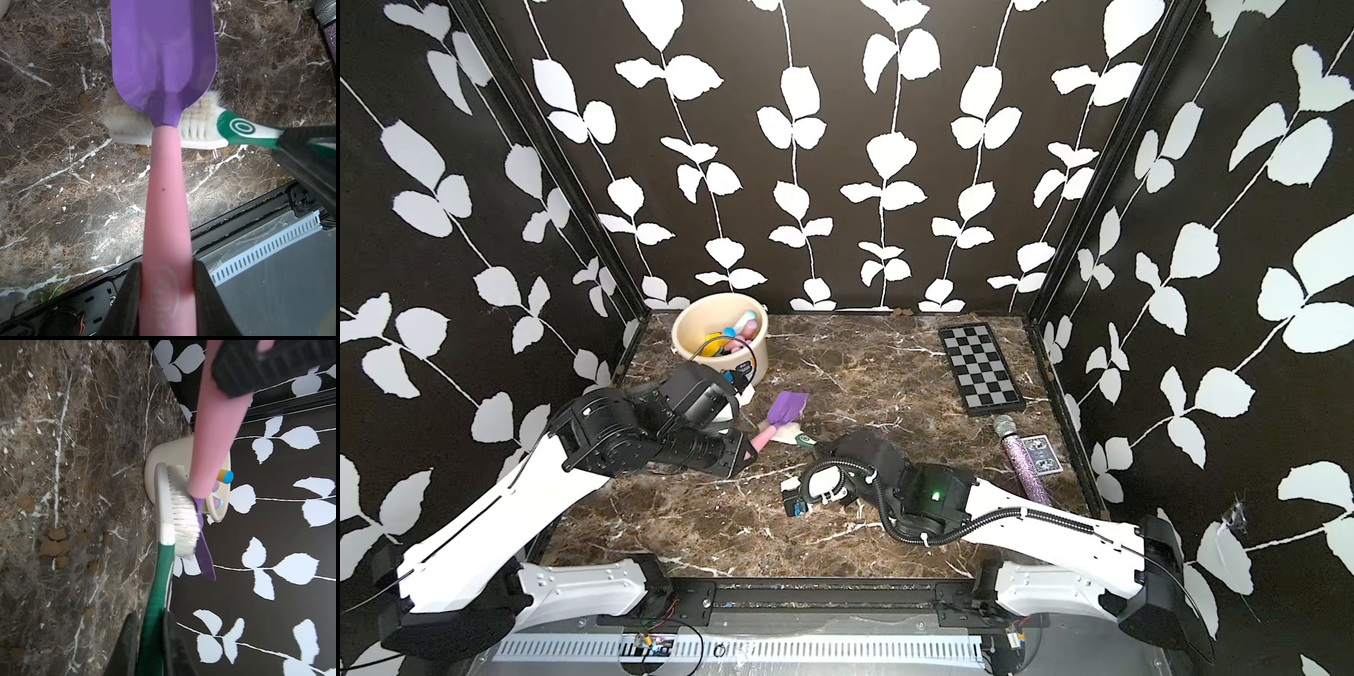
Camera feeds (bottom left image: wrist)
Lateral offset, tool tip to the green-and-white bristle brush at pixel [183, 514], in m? 0.024 m to the right, more or less.
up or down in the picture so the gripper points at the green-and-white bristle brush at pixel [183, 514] Direction: up.
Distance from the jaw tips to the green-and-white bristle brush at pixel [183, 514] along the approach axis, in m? About 0.050 m along the axis.
